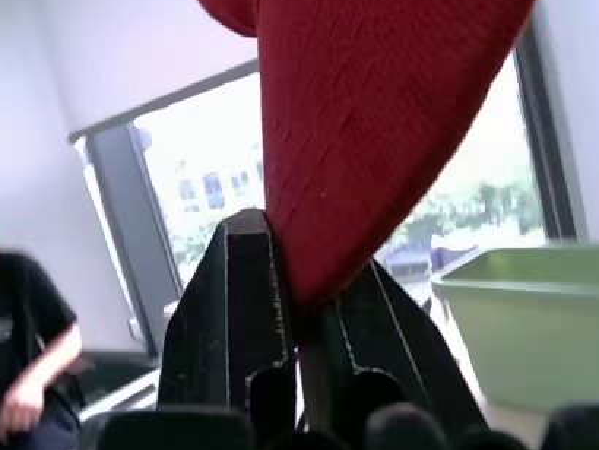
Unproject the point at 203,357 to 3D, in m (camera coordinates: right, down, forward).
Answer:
(-0.011, 0.016, 0.067)

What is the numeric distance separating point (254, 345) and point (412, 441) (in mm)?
20

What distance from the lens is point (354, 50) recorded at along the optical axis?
7.8 cm

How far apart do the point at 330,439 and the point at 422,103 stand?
0.143ft

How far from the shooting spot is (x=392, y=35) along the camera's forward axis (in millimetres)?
79

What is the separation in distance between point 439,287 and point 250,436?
1.746 ft

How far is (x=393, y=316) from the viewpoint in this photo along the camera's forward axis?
7.3 centimetres

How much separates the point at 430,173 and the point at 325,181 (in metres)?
0.01

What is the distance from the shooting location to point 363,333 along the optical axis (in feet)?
0.23

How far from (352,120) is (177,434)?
0.143 ft

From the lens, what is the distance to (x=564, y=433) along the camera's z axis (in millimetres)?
62

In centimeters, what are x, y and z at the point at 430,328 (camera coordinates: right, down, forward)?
(1.6, 1.3, 7.4)

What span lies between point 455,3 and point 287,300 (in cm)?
4.3

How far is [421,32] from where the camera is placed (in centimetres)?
7.8

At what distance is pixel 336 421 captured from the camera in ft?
0.23

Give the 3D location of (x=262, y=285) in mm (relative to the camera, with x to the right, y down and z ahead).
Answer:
(-5, 8, 72)

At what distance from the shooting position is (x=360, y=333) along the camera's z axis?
0.232ft

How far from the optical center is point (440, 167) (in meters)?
0.07
